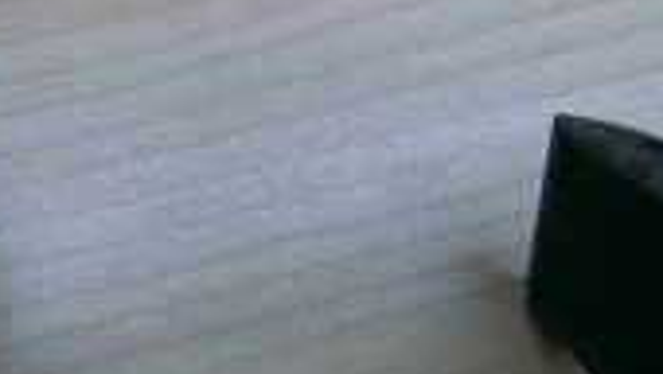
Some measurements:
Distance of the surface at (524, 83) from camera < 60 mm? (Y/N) N
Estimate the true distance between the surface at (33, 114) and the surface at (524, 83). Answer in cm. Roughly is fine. approx. 7 cm
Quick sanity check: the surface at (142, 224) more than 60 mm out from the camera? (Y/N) Y
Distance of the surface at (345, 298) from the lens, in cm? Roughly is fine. approx. 11 cm
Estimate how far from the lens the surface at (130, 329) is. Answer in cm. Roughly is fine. approx. 10 cm
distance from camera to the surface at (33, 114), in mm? approx. 110 mm
